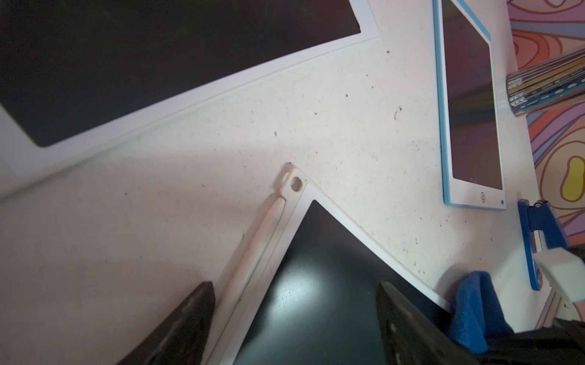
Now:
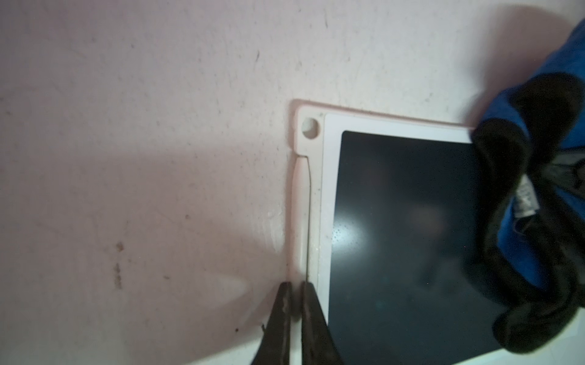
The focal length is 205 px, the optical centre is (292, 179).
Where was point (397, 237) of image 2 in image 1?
[353, 342]
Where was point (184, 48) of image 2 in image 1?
[186, 246]
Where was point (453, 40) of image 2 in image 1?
[366, 191]
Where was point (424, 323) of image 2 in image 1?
out of view
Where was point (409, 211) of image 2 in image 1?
[358, 319]
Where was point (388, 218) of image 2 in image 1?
[345, 330]
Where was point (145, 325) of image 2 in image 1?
out of view
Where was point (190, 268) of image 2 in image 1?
out of view
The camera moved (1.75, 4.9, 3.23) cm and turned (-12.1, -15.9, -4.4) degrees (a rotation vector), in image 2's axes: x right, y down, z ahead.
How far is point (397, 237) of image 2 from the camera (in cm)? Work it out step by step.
Same point in image 1: (353, 342)
Lens distortion: small, but non-square pixels can throw off triangulation
Estimated depth ≈ 10.8 cm
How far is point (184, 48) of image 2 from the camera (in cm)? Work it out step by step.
Same point in image 1: (186, 246)
Lens distortion: small, but non-square pixels can throw off triangulation
Estimated depth ≈ 7.4 cm
